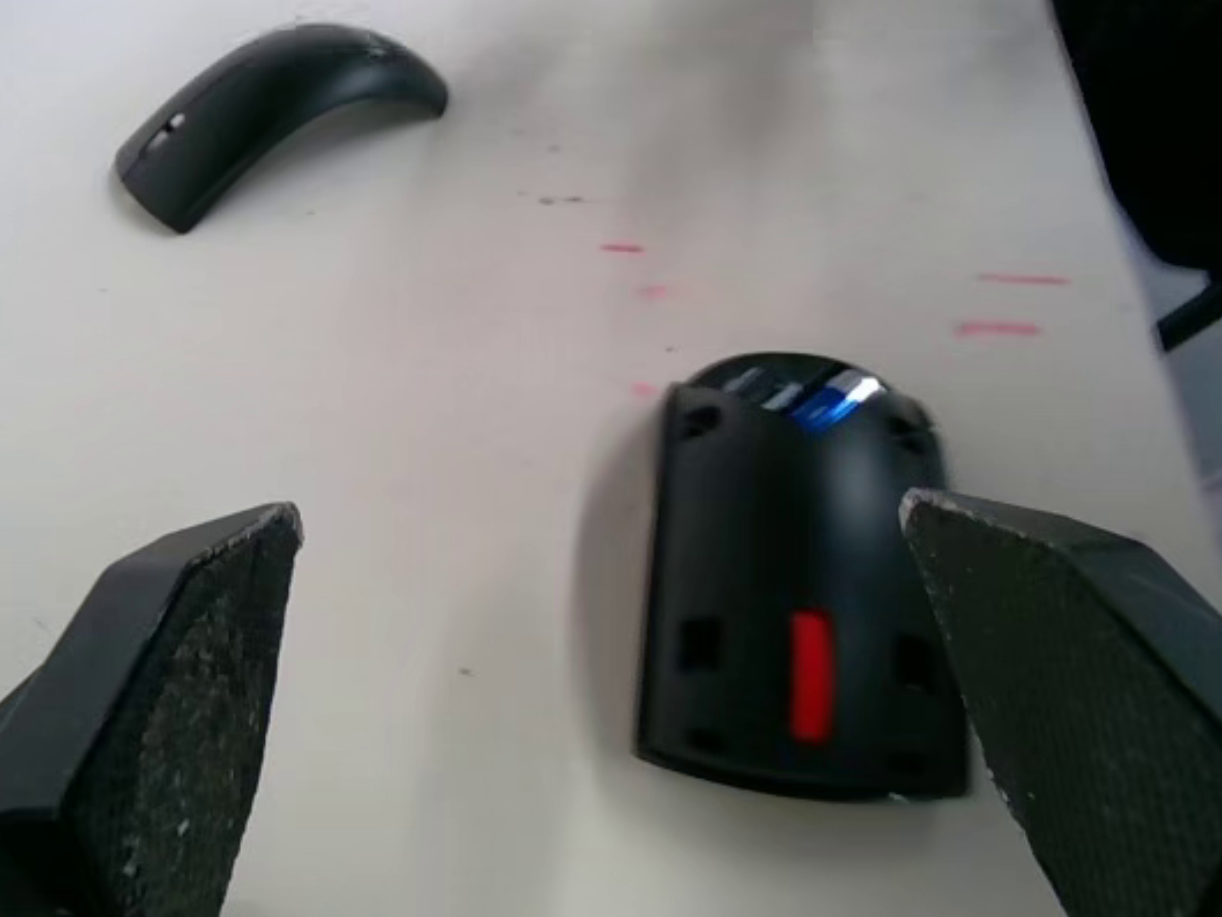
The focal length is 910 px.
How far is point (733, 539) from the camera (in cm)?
16.4
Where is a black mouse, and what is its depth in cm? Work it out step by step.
Location: (289, 77)
Opposite edges: (123, 180), (408, 49)
Size in the image = √((408 − 123)² + (180 − 49)²) = 314 px
True size ≈ 10.1 cm
Depth = focal length × true size / size in the image = 910 × 10.1 / 314 = 29.3 cm
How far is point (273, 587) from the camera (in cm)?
9.4
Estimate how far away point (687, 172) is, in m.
0.27
